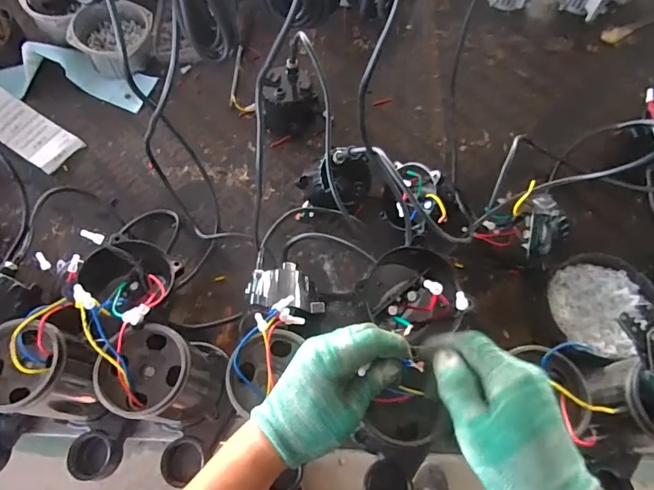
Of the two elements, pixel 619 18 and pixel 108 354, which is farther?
pixel 619 18

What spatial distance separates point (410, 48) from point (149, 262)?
611 millimetres

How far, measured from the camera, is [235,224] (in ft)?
2.317

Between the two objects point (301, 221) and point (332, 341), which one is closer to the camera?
point (332, 341)

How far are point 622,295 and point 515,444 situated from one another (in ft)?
1.368

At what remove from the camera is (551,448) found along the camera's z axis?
289mm

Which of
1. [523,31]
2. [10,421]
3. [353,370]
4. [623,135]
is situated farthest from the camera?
[523,31]

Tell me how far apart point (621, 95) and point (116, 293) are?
0.822 meters

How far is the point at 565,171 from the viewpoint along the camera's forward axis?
0.689 meters

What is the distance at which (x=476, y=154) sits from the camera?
2.353 feet

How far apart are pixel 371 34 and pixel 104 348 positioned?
2.353 ft

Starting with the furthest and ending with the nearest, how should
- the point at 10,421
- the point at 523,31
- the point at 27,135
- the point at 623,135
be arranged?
the point at 523,31 > the point at 27,135 > the point at 623,135 > the point at 10,421

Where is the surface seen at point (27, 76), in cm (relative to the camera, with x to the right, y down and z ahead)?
(-53.6, -30.2, 78.6)

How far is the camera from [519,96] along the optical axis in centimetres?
75.2

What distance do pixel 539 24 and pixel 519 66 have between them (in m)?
0.127

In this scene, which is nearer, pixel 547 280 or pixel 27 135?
pixel 547 280

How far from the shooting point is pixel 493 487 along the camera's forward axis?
0.294 meters

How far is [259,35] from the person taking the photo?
2.716 ft

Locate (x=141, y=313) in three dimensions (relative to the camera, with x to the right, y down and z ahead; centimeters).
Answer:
(-17.9, 6.7, 42.2)

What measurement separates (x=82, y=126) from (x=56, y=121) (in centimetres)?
4.7

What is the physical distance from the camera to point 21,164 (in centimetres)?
72.5

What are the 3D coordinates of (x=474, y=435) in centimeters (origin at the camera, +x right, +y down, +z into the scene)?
(10.0, 13.0, 30.0)

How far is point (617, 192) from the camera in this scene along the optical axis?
2.211 feet
